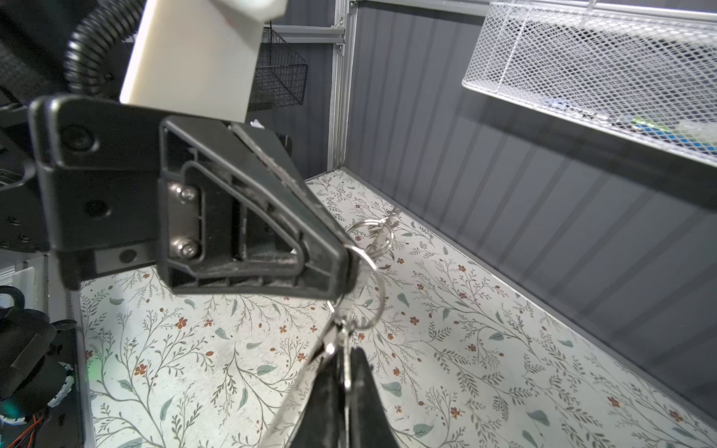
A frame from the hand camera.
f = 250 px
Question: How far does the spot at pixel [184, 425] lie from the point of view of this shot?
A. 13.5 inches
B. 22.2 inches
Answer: A

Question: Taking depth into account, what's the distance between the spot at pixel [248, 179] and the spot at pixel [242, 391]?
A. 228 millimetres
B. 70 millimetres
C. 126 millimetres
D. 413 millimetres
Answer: D

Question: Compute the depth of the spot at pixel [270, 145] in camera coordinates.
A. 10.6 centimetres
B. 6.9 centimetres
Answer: A

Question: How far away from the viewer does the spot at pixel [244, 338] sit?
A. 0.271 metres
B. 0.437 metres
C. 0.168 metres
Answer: B

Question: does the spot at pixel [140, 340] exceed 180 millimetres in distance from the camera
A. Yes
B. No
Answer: A

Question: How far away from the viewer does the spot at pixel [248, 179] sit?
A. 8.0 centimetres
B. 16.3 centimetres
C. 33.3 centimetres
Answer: A

